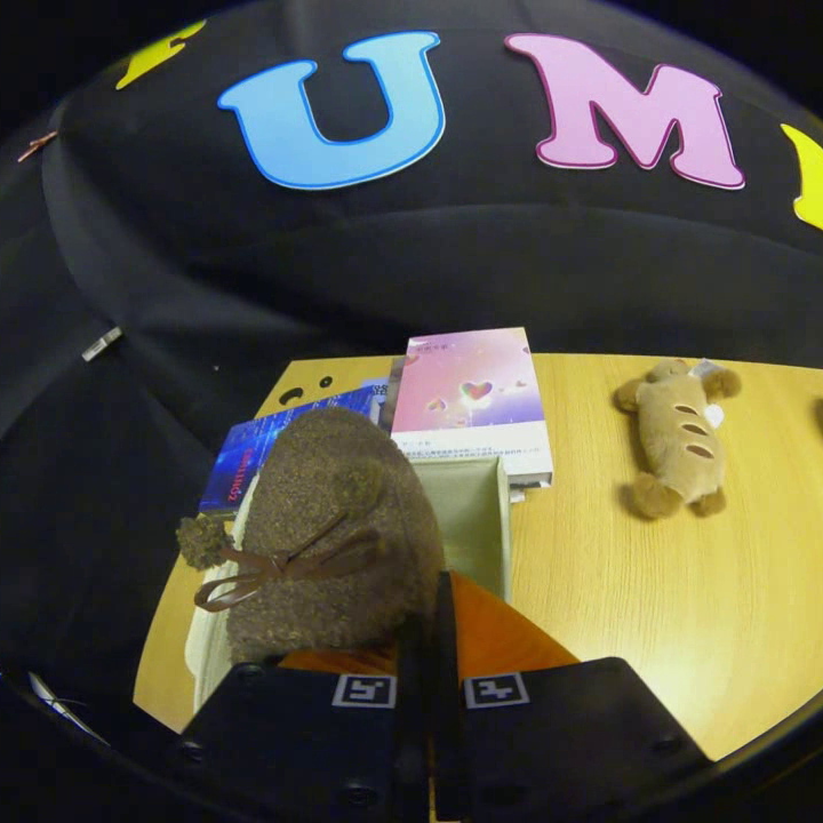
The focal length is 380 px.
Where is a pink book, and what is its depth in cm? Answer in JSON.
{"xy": [470, 404], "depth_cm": 38.9}
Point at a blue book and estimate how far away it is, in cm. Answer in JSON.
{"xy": [246, 447], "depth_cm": 50.8}
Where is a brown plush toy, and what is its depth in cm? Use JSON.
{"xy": [668, 398], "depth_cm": 38.4}
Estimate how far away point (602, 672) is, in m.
0.061
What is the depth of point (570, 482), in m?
0.409
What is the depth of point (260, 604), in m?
0.099
